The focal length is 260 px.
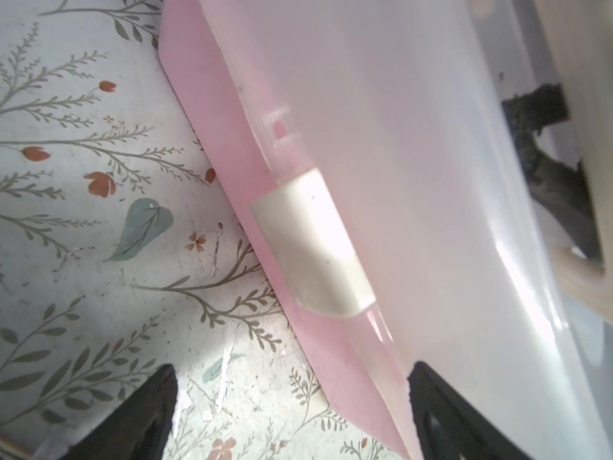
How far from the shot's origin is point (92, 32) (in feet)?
0.401

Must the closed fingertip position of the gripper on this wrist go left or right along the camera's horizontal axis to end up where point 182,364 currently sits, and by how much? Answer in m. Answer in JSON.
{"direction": "left", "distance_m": 0.056}

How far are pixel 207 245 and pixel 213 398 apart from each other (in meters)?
0.075

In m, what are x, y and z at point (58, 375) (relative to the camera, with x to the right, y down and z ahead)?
(-0.099, 0.054, 0.098)

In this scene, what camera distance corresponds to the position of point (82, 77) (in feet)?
0.385

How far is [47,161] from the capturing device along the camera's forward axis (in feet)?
0.345

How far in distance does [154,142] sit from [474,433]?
165mm

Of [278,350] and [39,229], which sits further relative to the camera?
[278,350]

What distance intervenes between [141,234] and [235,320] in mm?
65

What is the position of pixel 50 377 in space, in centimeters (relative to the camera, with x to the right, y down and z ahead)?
(-10.1, 5.4, 9.6)

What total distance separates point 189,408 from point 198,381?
0.45 inches

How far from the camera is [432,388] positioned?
8.1 cm

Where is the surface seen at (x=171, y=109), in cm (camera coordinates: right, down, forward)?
(-7.6, -6.3, 14.0)

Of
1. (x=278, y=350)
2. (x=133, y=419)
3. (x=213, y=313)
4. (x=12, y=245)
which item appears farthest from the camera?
(x=278, y=350)

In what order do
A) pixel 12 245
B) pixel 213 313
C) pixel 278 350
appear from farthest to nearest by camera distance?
pixel 278 350 > pixel 213 313 > pixel 12 245

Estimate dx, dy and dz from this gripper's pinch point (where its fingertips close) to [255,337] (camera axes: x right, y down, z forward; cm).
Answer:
(-2.4, 0.8, 5.6)

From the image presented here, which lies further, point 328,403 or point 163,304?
point 328,403

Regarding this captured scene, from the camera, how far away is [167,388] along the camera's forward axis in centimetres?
8.5

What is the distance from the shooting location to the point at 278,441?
15.0 cm

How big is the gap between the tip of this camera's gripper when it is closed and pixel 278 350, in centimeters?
6.8

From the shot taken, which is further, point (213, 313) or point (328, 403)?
point (328, 403)

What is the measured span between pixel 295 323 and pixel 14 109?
0.161 m

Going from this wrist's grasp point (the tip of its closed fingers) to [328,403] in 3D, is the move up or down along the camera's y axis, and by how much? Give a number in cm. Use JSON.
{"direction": "down", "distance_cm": 5.8}

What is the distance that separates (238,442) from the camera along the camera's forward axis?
0.136m

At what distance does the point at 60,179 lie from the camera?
0.107 meters

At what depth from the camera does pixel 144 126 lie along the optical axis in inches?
5.14

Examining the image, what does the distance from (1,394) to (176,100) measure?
0.141 m
